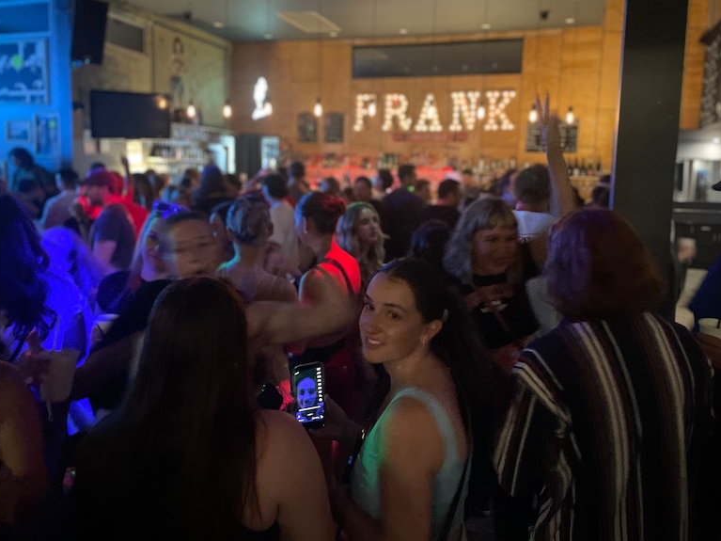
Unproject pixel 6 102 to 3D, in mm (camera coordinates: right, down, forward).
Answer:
(-5119, -2431, 8855)

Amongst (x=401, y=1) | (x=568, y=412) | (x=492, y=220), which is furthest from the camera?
(x=401, y=1)

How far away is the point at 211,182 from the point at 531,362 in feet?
14.1

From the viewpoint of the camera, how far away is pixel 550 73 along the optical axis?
1061 cm

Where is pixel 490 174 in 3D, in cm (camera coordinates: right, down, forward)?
(232, -172, 1097)

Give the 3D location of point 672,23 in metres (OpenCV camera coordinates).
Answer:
(1.31, -1.04, 2.58)

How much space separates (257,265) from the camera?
8.75 ft

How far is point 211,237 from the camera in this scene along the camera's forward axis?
7.57ft

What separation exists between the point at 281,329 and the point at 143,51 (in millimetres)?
9184

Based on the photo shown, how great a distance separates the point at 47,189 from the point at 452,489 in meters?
6.99

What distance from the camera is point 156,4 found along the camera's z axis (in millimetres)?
9252

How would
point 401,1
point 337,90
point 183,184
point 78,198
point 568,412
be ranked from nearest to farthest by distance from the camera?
point 568,412, point 78,198, point 183,184, point 401,1, point 337,90

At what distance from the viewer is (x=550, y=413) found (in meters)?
1.39

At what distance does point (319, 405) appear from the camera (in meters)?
1.65

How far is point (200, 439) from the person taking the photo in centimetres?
115

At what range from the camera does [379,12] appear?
9445 mm

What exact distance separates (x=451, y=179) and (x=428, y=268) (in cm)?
456

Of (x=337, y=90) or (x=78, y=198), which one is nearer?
(x=78, y=198)

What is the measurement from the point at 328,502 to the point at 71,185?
216 inches

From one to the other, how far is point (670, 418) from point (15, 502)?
1.46 metres

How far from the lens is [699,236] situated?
7407mm

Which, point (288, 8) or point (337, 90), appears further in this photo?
point (337, 90)
